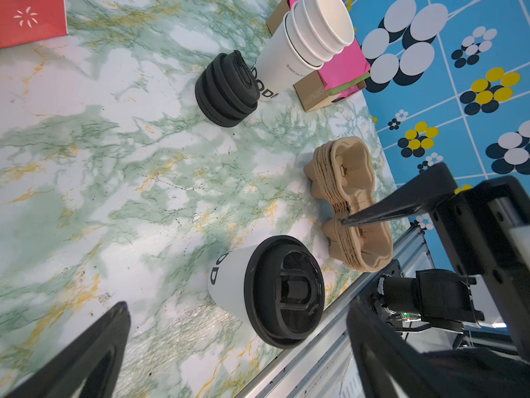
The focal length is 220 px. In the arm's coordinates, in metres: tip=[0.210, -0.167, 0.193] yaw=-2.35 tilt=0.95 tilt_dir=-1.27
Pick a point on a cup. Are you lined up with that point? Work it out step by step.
Cup: pixel (264, 282)
Spot straight below the gripper: (140, 286)
Gap right in the image ≈ 0.071 m
Gap up in the image ≈ 0.006 m
Image right, in the arm's axes = (cos(yaw), sin(yaw)) = (cos(-2.35), sin(-2.35)) = (-0.703, -0.711)
Image up, in the arm's axes = (-sin(yaw), cos(yaw)) = (0.711, -0.703)
Move = gap right * image right + gap up * image up = 0.071 * (-0.703, -0.711) + 0.006 * (0.711, -0.703) = (-0.046, -0.055) m
Goal = tip + move = (0.210, -0.167) + (-0.046, -0.055) = (0.164, -0.222) m
Distance to move = sqrt((-0.046)^2 + (-0.055)^2) = 0.072 m
Lined up (within 0.02 m)? 0.072 >= 0.02, so no
